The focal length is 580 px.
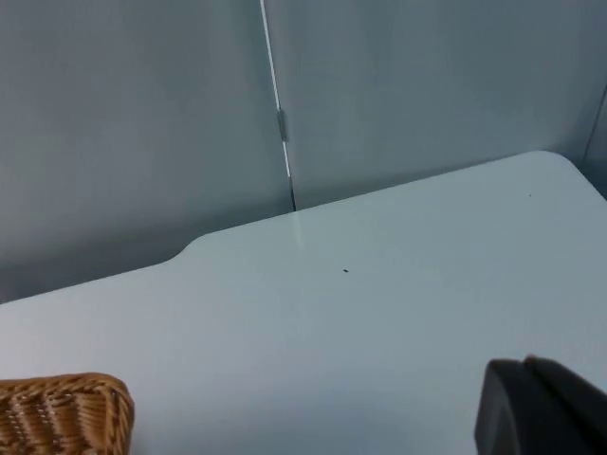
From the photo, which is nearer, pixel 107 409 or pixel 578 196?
pixel 107 409

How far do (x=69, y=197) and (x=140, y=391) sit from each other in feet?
0.814

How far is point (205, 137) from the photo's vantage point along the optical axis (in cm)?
65.3

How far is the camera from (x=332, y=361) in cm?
58.5

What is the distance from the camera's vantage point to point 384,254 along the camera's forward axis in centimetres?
67.6

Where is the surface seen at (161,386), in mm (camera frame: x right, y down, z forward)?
(-142, 144, 588)

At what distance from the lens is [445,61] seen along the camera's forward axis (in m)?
0.638

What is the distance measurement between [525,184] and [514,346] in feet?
0.807

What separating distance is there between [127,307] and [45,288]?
186mm

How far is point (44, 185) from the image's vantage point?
65.9 cm

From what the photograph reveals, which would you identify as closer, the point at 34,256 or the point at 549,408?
the point at 549,408

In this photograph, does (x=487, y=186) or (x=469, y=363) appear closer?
(x=469, y=363)

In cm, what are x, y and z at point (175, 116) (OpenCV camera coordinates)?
(-13.6, -13.8, 62.4)

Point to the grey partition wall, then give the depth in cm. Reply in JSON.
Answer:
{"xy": [143, 115], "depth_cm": 61.6}

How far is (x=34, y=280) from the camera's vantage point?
765mm

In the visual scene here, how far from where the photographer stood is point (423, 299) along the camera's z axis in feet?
2.052

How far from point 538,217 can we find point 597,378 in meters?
0.216

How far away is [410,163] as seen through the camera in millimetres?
744
